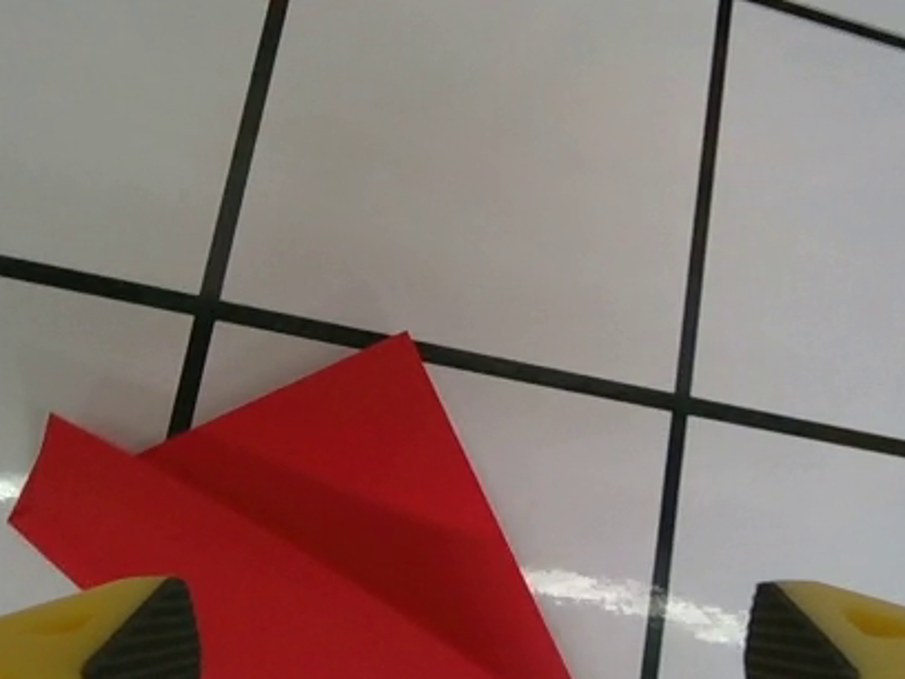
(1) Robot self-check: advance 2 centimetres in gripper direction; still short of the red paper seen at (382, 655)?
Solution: Yes.
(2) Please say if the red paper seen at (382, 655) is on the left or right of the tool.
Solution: Left.
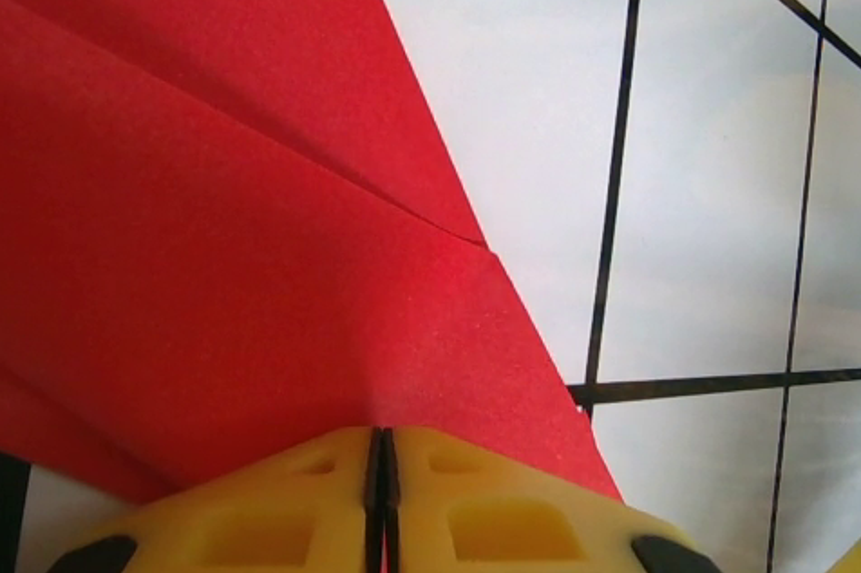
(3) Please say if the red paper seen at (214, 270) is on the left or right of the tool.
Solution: Left.
